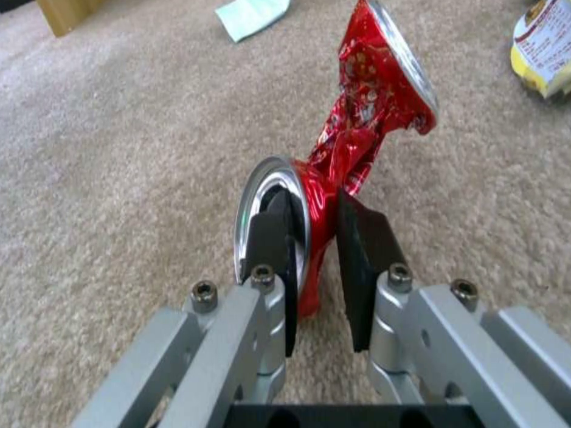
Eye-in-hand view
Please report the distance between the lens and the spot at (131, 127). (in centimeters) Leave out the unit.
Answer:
30.1
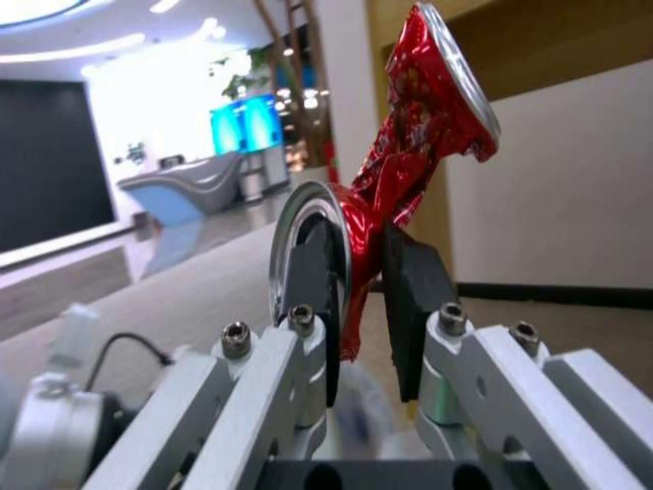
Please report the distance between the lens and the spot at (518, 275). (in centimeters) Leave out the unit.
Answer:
126.7
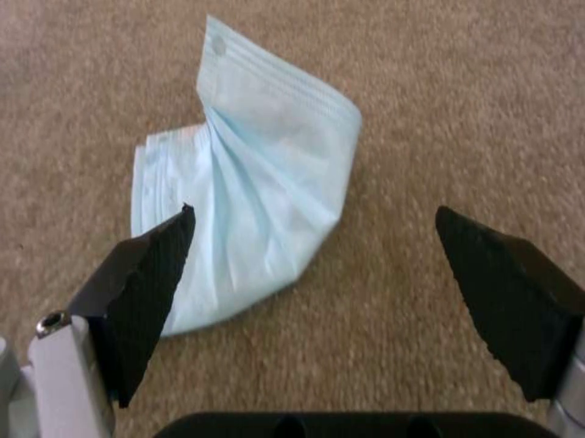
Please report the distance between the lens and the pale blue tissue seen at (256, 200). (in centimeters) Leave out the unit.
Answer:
14.5
